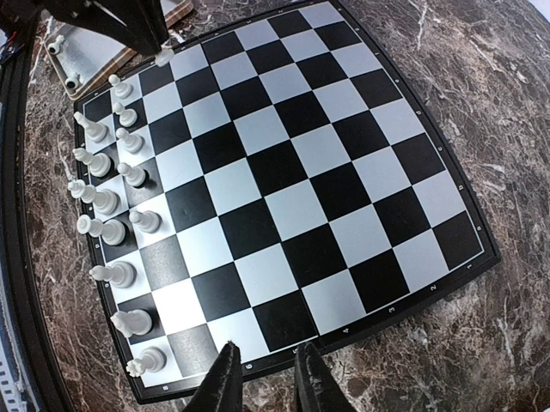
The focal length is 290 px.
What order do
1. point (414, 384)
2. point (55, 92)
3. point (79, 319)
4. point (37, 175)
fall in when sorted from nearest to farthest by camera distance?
point (414, 384) → point (79, 319) → point (37, 175) → point (55, 92)

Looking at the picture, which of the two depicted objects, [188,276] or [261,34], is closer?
[188,276]

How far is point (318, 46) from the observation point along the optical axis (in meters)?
0.218

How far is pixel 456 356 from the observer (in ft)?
0.541

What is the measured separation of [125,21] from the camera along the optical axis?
138 millimetres

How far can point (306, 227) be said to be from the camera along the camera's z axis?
0.184m

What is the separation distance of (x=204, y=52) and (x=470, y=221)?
0.250 metres

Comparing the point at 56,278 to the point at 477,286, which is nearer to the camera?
the point at 477,286

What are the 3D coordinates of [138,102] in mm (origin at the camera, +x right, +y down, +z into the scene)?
(-110, -89, 226)

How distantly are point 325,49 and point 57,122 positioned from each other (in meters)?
0.284

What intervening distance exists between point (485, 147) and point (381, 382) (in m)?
0.203

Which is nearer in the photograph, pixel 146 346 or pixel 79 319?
pixel 146 346

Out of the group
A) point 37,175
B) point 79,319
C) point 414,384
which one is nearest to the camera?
point 414,384

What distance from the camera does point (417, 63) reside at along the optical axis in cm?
22.3

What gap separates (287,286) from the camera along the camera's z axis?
0.581 ft

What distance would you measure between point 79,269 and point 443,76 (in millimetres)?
364

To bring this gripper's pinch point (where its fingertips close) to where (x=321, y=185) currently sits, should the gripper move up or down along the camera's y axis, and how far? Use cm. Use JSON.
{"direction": "up", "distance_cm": 6.5}

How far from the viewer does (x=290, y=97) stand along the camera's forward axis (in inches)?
8.18

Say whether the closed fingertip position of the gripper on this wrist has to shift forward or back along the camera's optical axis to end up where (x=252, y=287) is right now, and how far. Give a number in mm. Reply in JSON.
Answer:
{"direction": "forward", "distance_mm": 86}

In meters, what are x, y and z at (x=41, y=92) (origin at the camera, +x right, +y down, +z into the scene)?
(-0.285, -0.145, 0.277)

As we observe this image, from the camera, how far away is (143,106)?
22.4 centimetres

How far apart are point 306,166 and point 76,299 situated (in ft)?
0.713

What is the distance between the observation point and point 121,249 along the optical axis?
7.70 inches

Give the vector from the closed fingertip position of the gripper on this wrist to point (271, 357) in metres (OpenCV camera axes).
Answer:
(0.002, 0.042, 0.074)

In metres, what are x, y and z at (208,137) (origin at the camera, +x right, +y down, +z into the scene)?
(-0.043, -0.050, 0.208)

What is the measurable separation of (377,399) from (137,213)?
0.681 ft

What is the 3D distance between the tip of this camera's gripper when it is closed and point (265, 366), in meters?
0.088
